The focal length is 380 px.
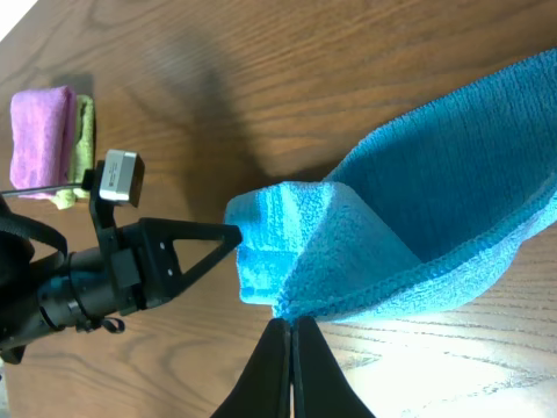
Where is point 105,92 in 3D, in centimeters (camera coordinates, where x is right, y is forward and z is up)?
(-23.3, 50.8, 15.7)

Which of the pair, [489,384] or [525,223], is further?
[489,384]

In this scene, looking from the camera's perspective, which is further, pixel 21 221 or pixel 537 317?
pixel 21 221

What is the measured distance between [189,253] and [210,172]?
0.310ft

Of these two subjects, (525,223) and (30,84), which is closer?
(525,223)

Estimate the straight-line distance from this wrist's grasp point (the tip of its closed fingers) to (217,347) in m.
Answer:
0.343

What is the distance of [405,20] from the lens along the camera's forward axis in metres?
0.267

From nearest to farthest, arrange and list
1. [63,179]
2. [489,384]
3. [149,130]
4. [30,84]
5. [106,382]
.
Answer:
[489,384] → [149,130] → [63,179] → [106,382] → [30,84]

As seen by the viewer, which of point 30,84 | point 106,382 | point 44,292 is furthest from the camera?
point 30,84

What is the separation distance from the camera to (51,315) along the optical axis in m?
0.278

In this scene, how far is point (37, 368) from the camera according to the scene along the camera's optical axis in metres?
0.715

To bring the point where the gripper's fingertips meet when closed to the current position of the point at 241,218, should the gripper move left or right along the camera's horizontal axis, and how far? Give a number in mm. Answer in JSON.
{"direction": "left", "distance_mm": 33}

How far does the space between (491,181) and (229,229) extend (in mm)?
193

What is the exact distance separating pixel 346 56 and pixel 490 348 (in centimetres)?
23.7

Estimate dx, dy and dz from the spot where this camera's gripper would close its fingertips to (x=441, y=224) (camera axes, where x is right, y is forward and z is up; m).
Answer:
(0.108, 0.155, 0.024)

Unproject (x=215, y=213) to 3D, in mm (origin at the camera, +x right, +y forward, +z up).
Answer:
(-66, 397, -4)

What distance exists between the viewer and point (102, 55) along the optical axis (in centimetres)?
50.6

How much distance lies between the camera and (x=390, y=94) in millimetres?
277

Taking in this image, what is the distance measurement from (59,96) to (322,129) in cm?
37.9

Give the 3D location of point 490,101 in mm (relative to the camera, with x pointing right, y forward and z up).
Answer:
(131, 228, 66)

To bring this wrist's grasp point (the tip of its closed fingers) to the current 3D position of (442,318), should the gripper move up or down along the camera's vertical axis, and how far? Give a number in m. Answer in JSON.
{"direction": "down", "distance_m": 0.044}

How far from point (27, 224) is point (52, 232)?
0.019m

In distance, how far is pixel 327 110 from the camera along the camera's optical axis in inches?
12.19

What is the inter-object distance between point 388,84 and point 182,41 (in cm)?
24.4

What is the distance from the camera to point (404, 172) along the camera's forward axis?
0.866ft

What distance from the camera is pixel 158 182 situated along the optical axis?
17.80 inches

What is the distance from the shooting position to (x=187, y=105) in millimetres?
411
